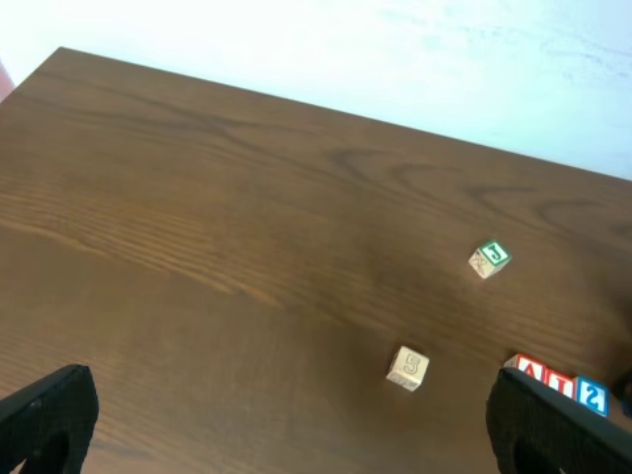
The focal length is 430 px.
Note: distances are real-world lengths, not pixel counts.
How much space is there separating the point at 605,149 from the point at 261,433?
2.073ft

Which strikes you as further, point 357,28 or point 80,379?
point 357,28

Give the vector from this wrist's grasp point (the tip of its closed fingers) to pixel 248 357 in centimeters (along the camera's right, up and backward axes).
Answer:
(-6.5, -9.4, -35.4)

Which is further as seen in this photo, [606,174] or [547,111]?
[606,174]

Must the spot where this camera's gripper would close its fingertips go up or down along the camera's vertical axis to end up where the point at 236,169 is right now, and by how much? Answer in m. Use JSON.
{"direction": "up", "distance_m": 0.129}

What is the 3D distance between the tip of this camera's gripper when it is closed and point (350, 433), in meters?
0.362

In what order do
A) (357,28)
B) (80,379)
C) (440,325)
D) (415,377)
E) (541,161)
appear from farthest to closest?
(541,161) > (357,28) > (440,325) > (415,377) > (80,379)

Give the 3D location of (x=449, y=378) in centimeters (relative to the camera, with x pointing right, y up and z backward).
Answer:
(14.0, -15.0, -46.1)

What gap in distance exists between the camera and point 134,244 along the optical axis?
1.675ft

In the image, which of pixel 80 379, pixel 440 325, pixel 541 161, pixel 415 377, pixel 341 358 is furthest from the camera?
pixel 541 161

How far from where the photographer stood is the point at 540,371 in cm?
44.7

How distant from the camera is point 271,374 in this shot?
442 mm

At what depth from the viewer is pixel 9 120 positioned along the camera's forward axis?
60.5 centimetres

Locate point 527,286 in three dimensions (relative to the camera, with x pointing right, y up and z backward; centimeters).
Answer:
(25.6, -6.0, -53.5)

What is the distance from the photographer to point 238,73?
2.303ft

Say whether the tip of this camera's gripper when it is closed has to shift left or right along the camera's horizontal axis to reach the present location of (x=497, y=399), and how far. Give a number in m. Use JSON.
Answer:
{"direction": "right", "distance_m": 0.046}

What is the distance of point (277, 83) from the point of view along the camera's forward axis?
2.306 ft

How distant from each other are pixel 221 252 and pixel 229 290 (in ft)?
0.175

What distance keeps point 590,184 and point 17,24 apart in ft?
3.206

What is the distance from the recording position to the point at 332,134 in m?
0.650

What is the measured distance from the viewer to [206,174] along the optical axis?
58.4 cm

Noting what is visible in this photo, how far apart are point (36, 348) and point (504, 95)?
684mm

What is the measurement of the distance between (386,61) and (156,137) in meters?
0.357

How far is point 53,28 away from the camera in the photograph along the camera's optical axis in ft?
2.319

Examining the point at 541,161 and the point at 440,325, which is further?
the point at 541,161

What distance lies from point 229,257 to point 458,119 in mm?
422

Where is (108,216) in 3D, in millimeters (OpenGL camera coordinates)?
(-265, 26, -529)
